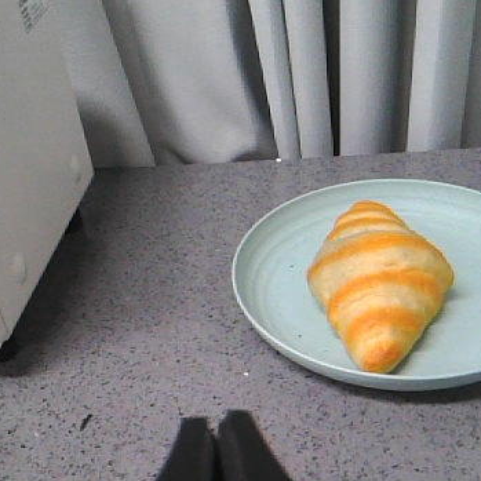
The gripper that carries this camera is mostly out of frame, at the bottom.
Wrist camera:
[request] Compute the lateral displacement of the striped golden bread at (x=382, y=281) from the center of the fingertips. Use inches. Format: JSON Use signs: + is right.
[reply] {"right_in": 3.7}
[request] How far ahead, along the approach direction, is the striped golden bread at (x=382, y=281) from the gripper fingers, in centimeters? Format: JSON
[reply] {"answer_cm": 25.2}
